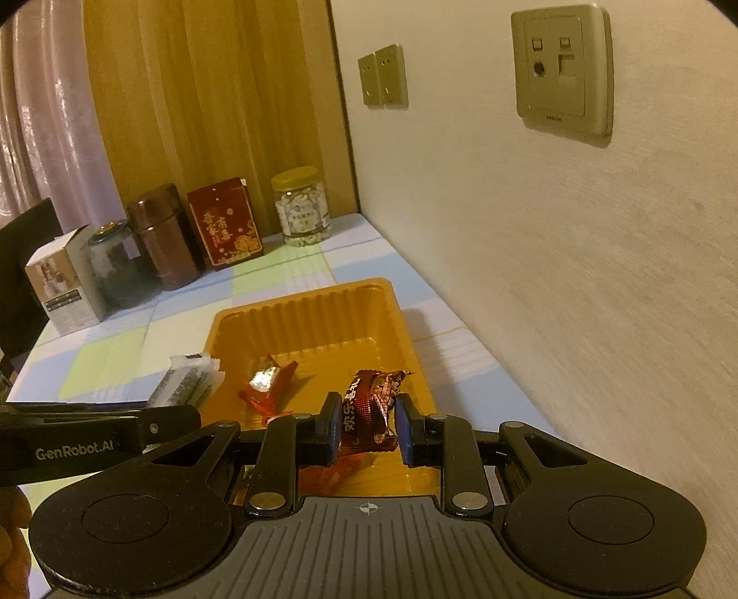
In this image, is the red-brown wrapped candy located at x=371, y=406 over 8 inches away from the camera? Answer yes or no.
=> no
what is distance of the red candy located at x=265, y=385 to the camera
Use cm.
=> Roughly 33.4 centimetres.
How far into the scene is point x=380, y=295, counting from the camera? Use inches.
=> 15.0 inches.
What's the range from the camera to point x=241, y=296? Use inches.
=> 21.3 inches.
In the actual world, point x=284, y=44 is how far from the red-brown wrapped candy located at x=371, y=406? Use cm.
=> It comes to 68.8 centimetres.
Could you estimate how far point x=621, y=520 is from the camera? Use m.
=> Approximately 0.043 metres.
